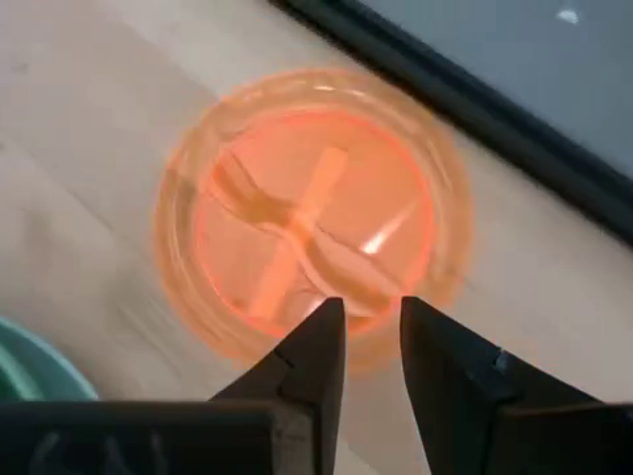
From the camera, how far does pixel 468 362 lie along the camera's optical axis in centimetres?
6.9

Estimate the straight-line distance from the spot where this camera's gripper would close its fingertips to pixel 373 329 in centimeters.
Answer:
10.0

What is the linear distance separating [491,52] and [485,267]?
11.7 centimetres

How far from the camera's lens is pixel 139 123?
24.4cm

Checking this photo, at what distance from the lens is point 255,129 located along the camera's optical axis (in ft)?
0.775

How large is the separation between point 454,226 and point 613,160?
86mm

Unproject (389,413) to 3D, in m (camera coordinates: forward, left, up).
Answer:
(0.201, -0.035, -0.084)

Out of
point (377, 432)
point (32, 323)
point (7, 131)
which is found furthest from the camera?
point (7, 131)

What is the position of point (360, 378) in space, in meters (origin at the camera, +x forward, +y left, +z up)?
(0.206, -0.022, -0.068)

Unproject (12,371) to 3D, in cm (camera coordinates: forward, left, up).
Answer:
(17.5, 12.4, -5.5)

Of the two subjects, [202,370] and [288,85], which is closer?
[202,370]

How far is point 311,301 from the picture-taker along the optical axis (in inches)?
8.38

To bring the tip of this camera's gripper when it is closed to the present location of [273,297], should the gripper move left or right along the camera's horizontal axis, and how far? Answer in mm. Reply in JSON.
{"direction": "left", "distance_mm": 35}

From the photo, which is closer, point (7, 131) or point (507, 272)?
point (507, 272)

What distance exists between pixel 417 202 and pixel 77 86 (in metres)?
0.208

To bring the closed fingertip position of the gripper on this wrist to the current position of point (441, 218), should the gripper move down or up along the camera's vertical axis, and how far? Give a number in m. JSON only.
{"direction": "up", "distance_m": 0.029}

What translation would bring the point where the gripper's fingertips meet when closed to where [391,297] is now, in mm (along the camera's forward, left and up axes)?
(99, -23, -10)

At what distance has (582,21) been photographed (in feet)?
0.759

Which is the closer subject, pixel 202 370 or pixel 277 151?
pixel 202 370

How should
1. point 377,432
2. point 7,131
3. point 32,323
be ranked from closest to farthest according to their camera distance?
point 377,432 < point 32,323 < point 7,131

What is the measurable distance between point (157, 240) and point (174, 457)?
20.6cm

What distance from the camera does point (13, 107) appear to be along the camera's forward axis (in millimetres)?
254

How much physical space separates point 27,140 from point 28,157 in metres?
0.011

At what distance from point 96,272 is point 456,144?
0.202 meters

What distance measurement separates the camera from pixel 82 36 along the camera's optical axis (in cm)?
26.0

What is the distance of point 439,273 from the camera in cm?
20.9

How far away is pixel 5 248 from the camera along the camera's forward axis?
0.770 ft
